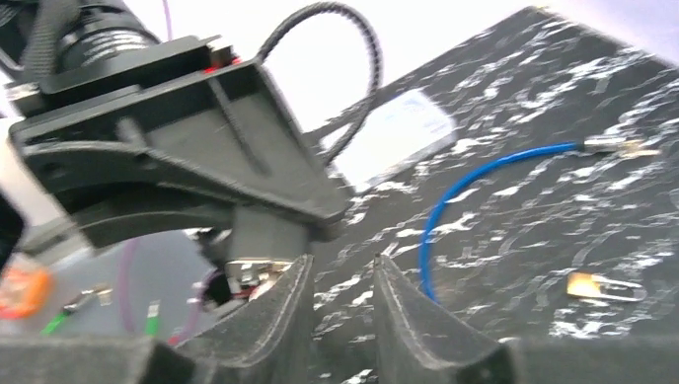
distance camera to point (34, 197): 19.6 cm
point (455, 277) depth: 56.6 cm
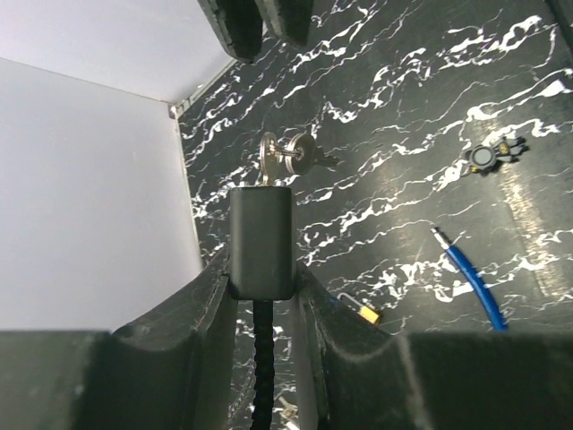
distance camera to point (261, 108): 72.8 cm
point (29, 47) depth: 70.3 cm
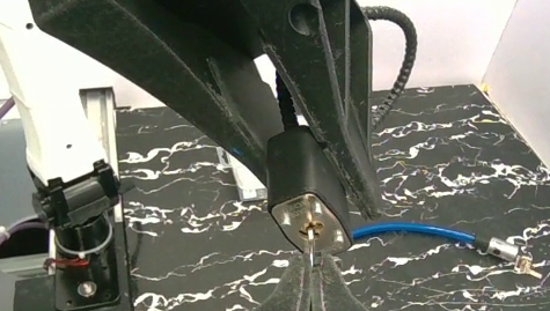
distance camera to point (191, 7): 16.2 cm
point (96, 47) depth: 14.5 cm
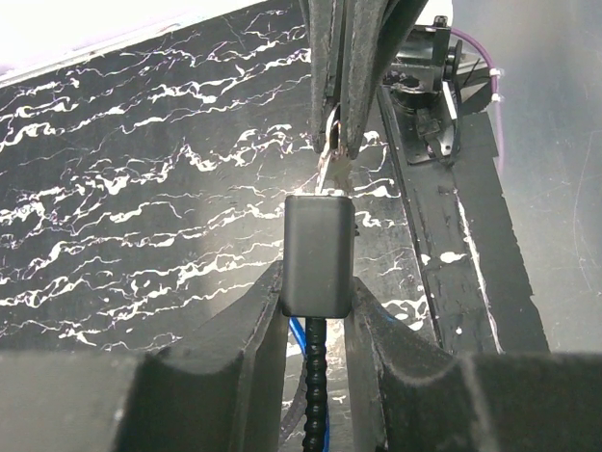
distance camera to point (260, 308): 10.6 cm
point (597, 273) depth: 46.9 cm
